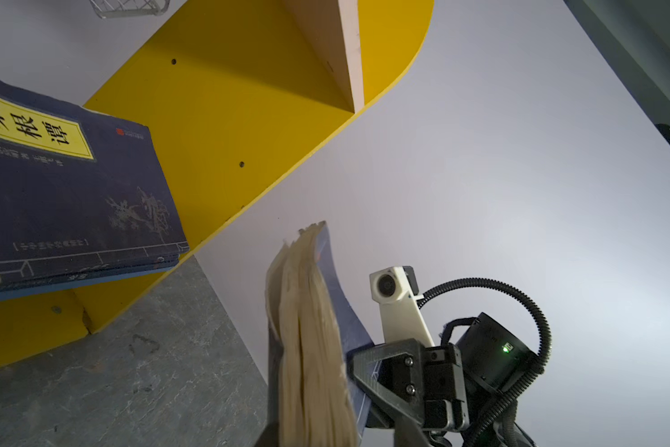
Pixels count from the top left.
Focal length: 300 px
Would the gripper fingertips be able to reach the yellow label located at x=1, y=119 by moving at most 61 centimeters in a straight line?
Yes.
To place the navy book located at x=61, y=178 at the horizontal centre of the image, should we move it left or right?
right
